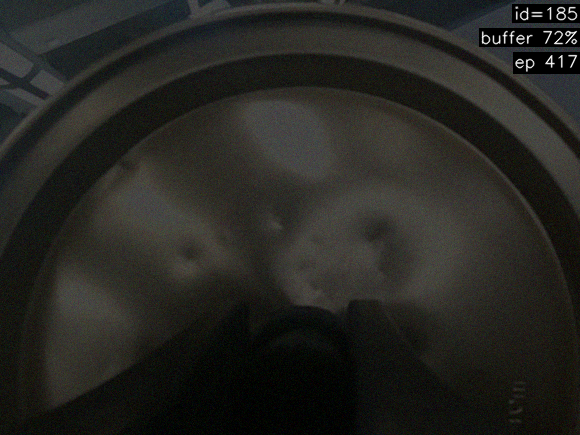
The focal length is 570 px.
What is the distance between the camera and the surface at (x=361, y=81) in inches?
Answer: 6.0
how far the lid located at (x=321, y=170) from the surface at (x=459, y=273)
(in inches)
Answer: 1.8
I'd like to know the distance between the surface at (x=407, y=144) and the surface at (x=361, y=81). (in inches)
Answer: 0.8
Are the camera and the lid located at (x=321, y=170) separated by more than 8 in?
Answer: No.
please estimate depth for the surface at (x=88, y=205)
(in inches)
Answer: 6.2
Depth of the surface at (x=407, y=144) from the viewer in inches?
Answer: 6.0
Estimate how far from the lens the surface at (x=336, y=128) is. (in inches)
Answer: 6.0
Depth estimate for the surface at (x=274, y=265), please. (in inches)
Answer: 6.0
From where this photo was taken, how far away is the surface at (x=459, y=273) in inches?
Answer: 5.8
